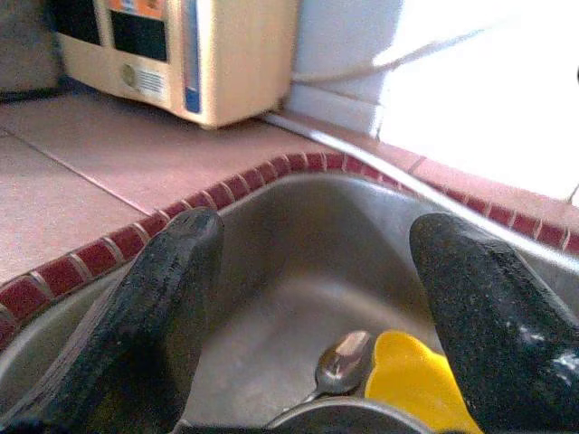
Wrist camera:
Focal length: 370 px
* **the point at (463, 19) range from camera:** 318 mm
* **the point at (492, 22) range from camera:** 307 mm
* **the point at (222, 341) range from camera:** 316 mm
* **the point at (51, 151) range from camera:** 284 mm
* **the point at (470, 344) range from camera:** 69 mm
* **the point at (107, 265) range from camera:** 200 mm
